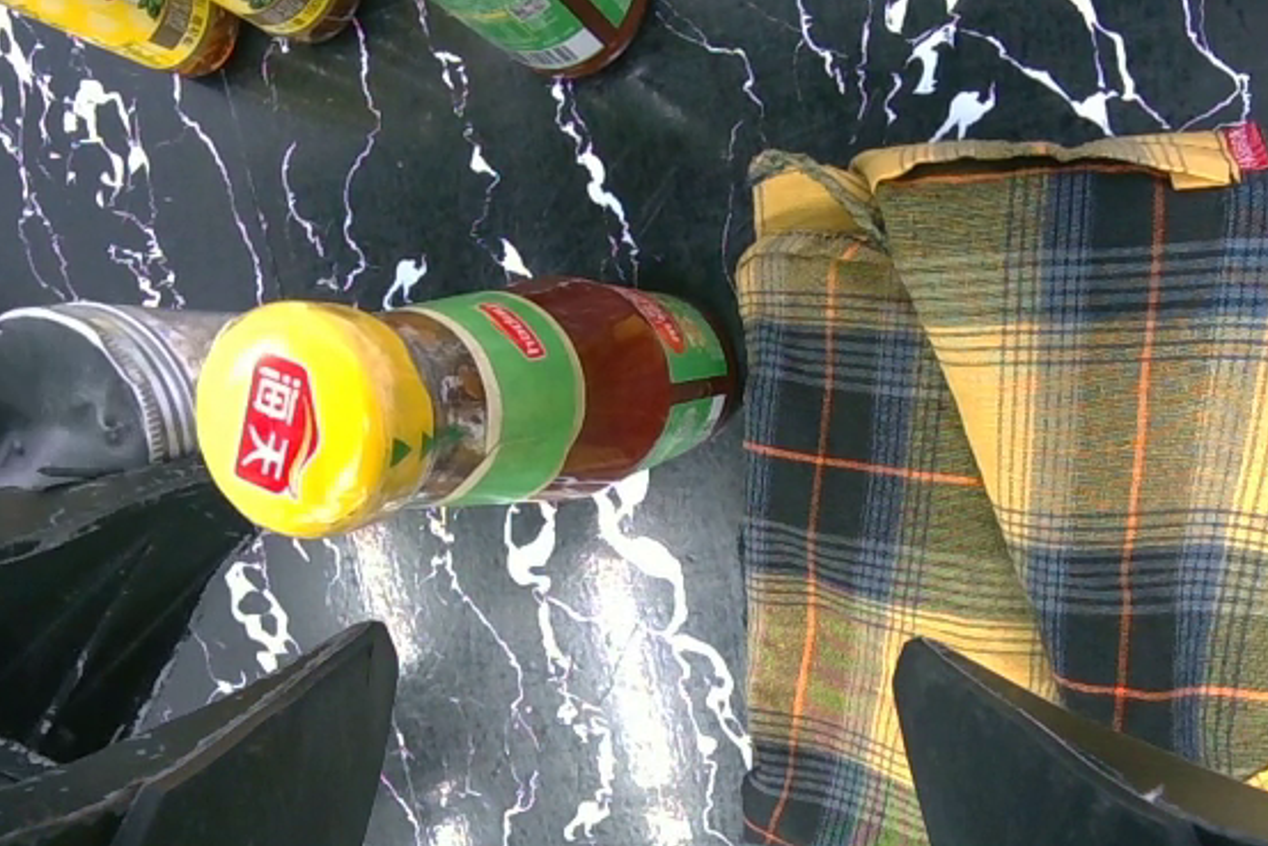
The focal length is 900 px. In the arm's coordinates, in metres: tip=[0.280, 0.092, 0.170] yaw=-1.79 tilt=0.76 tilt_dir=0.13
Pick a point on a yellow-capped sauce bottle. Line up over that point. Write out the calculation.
Yellow-capped sauce bottle: pixel (549, 388)
Spot straight below the gripper: (777, 534)
Error right in the image ≈ -0.021 m
Error up in the image ≈ 0.044 m
Image right, in the arm's axes = (cos(yaw), sin(yaw)) = (cos(-1.79), sin(-1.79)) = (-0.217, -0.976)
Image up, in the arm's axes = (-sin(yaw), cos(yaw)) = (0.976, -0.217)
Move = error right * image right + error up * image up = -0.021 * (-0.217, -0.976) + 0.044 * (0.976, -0.217) = (0.048, 0.011) m
New position = tip + move = (0.280, 0.092) + (0.048, 0.011) = (0.328, 0.103) m
Length of the move = sqrt(0.048^2 + 0.011^2) = 0.049 m
Lined up to begin with (within 0.02 m)? 0.049 >= 0.02, so no
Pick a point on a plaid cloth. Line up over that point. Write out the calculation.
Plaid cloth: pixel (1058, 434)
Spot straight below the gripper: (777, 534)
Error right in the image ≈ 0.074 m
Error up in the image ≈ 0.032 m
Image right, in the arm's axes = (cos(yaw), sin(yaw)) = (cos(-1.79), sin(-1.79)) = (-0.217, -0.976)
Image up, in the arm's axes = (-sin(yaw), cos(yaw)) = (0.976, -0.217)
Move = error right * image right + error up * image up = 0.074 * (-0.217, -0.976) + 0.032 * (0.976, -0.217) = (0.015, -0.079) m
New position = tip + move = (0.280, 0.092) + (0.015, -0.079) = (0.295, 0.013) m
Length of the move = sqrt(0.015^2 + (-0.079)^2) = 0.080 m
Lined up to begin with (within 0.02 m)? 0.080 >= 0.02, so no
